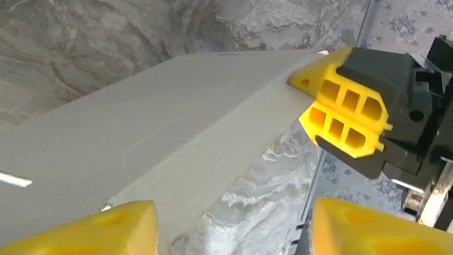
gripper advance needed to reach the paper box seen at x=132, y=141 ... 6.5 cm
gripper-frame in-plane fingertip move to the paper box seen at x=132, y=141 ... Left 4.1 cm, down 2.4 cm
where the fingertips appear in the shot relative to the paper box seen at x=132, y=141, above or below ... Below
